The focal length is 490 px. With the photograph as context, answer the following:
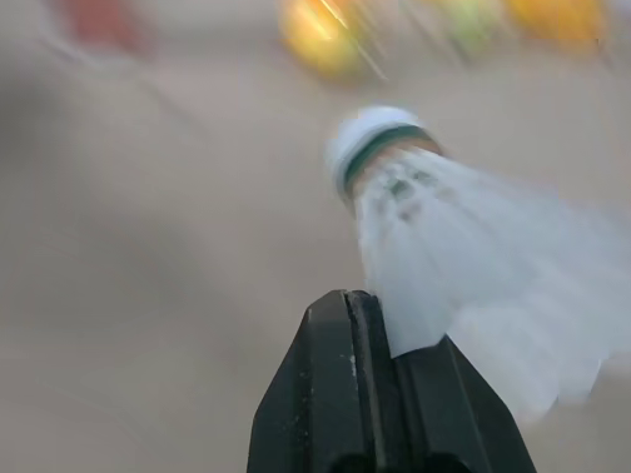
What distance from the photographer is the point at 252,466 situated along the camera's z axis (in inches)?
2.31

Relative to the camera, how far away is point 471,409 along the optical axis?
0.061 metres

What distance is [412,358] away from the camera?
0.066 metres

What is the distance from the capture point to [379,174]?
0.344 ft

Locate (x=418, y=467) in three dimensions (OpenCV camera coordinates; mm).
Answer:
(12, 27, 57)

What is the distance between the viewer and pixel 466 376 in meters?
0.065

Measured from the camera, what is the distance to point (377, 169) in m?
0.106

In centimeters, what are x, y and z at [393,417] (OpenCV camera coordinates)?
(1.0, 2.3, 6.0)

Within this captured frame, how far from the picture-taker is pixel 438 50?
1.273 feet

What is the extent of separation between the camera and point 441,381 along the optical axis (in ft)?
0.207

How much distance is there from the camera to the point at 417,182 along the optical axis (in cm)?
10.3
